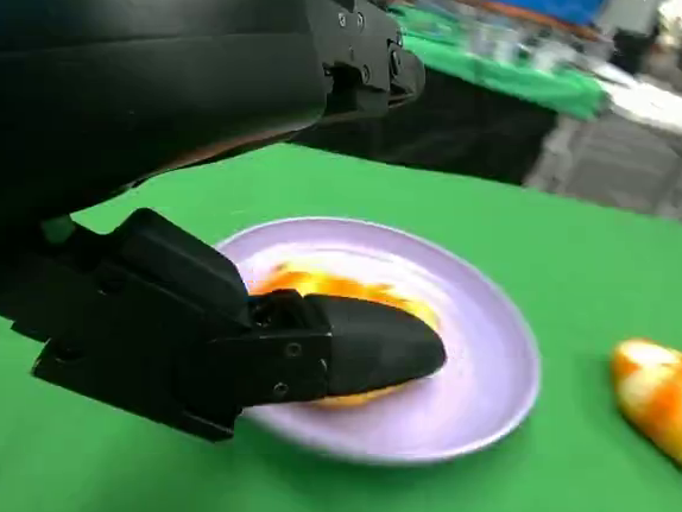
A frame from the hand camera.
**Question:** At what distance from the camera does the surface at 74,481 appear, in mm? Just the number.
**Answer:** 175

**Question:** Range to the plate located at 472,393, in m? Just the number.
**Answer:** 0.260

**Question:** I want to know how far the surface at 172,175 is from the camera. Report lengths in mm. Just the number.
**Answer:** 394

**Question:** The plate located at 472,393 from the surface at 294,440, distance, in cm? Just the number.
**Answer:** 11.5

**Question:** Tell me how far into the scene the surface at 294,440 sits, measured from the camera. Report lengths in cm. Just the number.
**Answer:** 18.9

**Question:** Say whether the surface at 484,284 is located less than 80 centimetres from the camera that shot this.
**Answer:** yes

